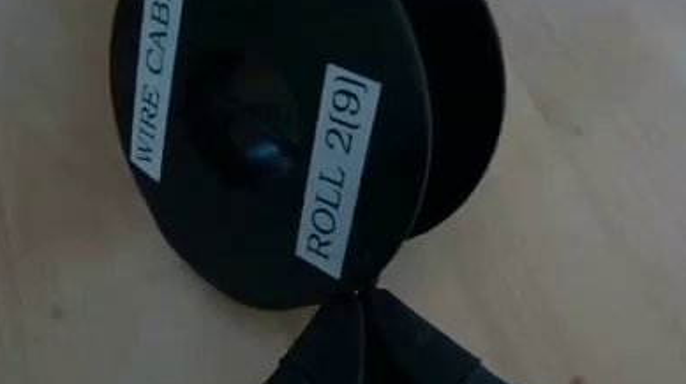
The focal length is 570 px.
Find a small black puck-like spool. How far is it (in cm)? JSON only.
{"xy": [334, 13], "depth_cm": 9.9}
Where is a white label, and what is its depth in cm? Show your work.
Location: (350, 96)
Edges: (319, 266), (354, 74)
Size in the image = sqrt((354 - 319)^2 + (266 - 74)^2) = 195 px
True size ≈ 3.7 cm
Depth = focal length * true size / size in the image = 570 * 3.7 / 195 = 10.8 cm
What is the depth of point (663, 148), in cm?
15.4
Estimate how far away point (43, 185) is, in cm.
13.7
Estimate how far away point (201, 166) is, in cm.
12.0
